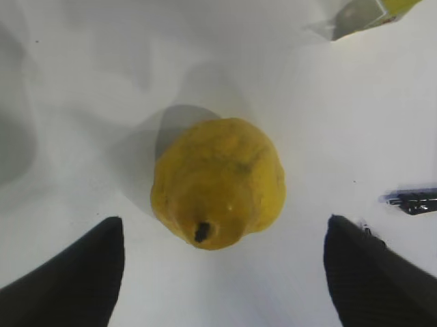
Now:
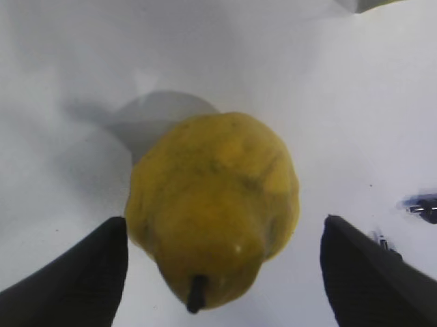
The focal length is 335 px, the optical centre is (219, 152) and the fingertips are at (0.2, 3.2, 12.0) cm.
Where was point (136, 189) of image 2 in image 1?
[159, 174]
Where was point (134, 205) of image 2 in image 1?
[158, 186]
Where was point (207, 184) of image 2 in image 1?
[209, 166]
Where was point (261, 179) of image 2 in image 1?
[250, 164]
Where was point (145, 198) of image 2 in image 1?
[165, 180]
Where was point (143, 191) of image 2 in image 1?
[164, 176]
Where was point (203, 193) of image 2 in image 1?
[206, 172]
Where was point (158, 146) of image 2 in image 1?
[175, 143]
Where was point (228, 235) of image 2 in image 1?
[223, 196]
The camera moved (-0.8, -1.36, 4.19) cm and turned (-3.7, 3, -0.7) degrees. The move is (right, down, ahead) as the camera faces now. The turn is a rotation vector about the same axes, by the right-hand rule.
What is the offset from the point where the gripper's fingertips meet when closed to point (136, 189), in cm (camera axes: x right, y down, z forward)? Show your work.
Same point in image 1: (159, 174)
Lens distortion: small
Corrected for the turn = (159, 174) rotated by (3.7, -3, 0.7) degrees = (141, 152)
Parallax in y = 152 - 189 = -37 px
Pixels from centre = 152 - 152 = 0 px
Depth = (focal length * move down - pixels from centre * move ahead) / parallax = (335 * (-1.36) - 0 * 4.19) / (-37) = (-455.6 - 0) / (-37) = -455.6 / (-37) = 12.3 cm
Right of the camera = (x - centre x) * depth / focal length = (136 - 219) * 12.3 / 335 = -3.0 cm
Down from the camera = (y - centre y) * depth / focal length = (189 - 152) * 12.3 / 335 = 1.4 cm
From the fingertips = (right, down, depth) - fingertips = (-3.0, 1.4, 12.3) - (0.2, 3.2, 12.0) = (-3.2, -1.8, 0.3) cm
Between the fingers? maybe
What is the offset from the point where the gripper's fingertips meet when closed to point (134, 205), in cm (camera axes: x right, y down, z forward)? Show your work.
Same point in image 1: (158, 186)
Lens distortion: small
Corrected for the turn = (158, 186) rotated by (3.7, -3, 0.7) degrees = (140, 164)
Parallax in y = 164 - 205 = -41 px
Pixels from centre = 164 - 152 = 12 px
Depth = (focal length * move down - pixels from centre * move ahead) / parallax = (335 * (-1.36) - 12 * 4.19) / (-41) = (-455.6 - 50.28) / (-41) = -505.88 / (-41) = 12.3 cm
Right of the camera = (x - centre x) * depth / focal length = (134 - 219) * 12.3 / 335 = -3.1 cm
Down from the camera = (y - centre y) * depth / focal length = (205 - 152) * 12.3 / 335 = 1.9 cm
From the fingertips = (right, down, depth) - fingertips = (-3.1, 1.9, 12.3) - (0.2, 3.2, 12.0) = (-3.3, -1.3, 0.3) cm
Between the fingers? maybe
